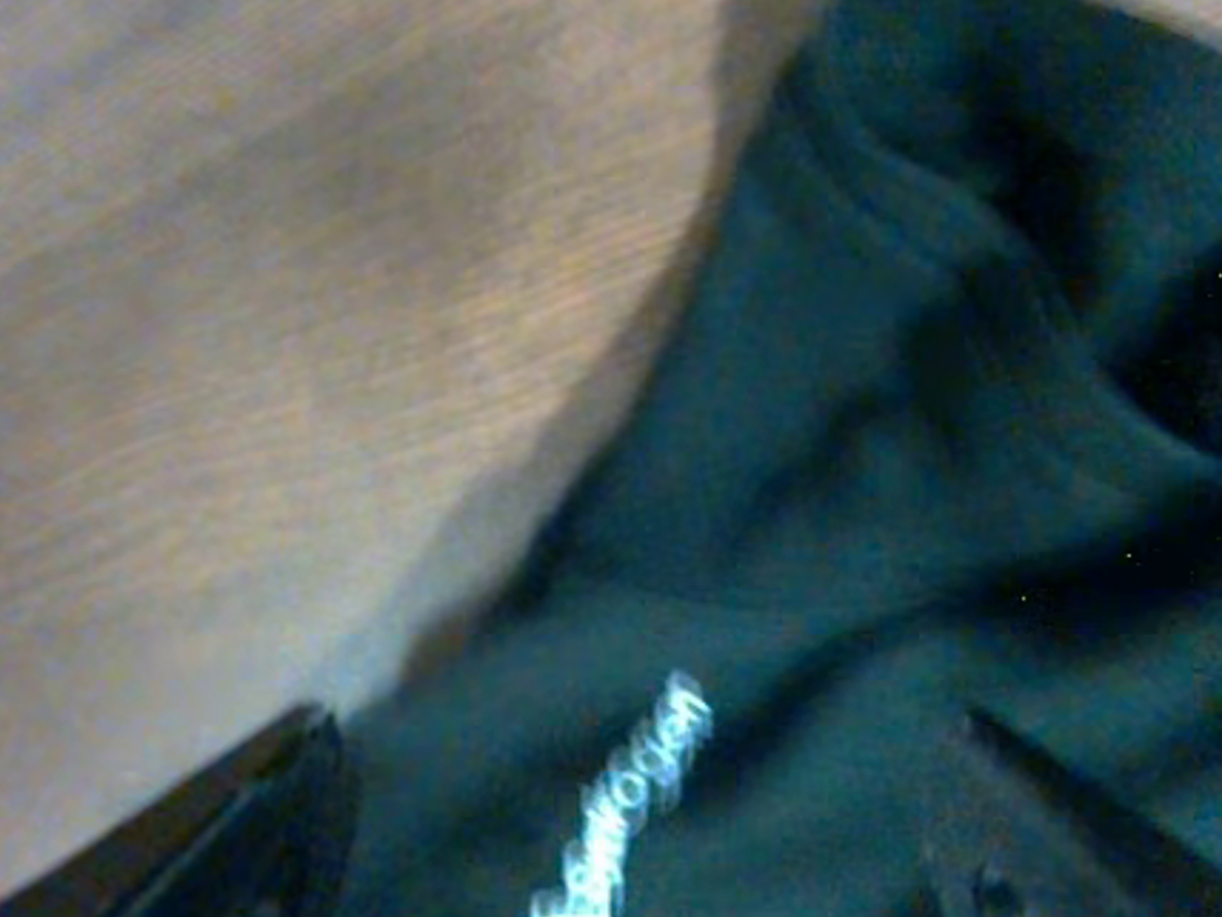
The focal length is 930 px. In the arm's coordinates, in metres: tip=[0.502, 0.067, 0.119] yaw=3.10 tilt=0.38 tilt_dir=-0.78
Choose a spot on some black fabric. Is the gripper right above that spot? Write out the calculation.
Black fabric: pixel (926, 507)
Going straight down, the gripper lands at: (784, 492)
Error right in the image ≈ 0.029 m
Error up in the image ≈ -0.001 m
Image right, in the arm's axes = (cos(yaw), sin(yaw)) = (cos(3.10), sin(3.10)) = (-0.999, 0.042)
Image up, in the arm's axes = (-sin(yaw), cos(yaw)) = (-0.042, -0.999)
Move = error right × image right + error up × image up = 0.029 × (-0.999, 0.042) + (-0.001) × (-0.042, -0.999) = (-0.029, 0.002) m
Goal = tip + move = (0.502, 0.067) + (-0.029, 0.002) = (0.473, 0.069) m
Length of the move = √((-0.029)² + 0.002²) = 0.029 m
Lined up (within 0.02 m)? 0.029 ≥ 0.02, so no
